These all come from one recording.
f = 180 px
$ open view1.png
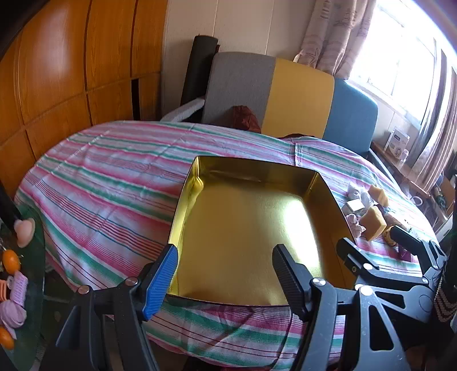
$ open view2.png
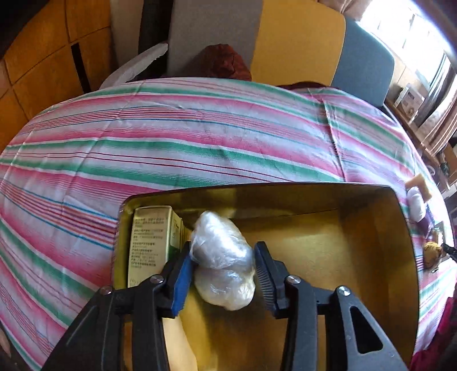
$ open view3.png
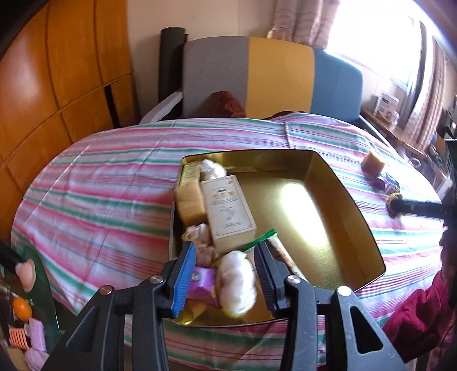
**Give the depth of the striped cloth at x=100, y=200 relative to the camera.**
Its depth is about 31.0 centimetres.

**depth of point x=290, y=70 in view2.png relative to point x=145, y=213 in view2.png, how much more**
Something like 45.9 centimetres.

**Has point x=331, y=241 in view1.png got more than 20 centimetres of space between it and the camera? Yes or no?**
Yes.

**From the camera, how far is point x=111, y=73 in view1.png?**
65.4 centimetres or so.

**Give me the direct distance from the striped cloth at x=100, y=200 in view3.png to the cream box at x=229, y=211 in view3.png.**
roughly 28.8 centimetres

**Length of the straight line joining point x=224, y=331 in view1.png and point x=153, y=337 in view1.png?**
Around 9.1 centimetres.

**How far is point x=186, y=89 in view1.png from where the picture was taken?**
100.9 centimetres, roughly.

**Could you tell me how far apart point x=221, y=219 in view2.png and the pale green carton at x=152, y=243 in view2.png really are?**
The distance is about 5.0 centimetres.

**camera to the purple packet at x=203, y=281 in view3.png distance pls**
Around 17.6 centimetres.

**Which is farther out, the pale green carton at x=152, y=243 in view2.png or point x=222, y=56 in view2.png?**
That would be point x=222, y=56 in view2.png.

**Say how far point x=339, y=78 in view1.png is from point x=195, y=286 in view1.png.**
Estimated: 131.4 centimetres.

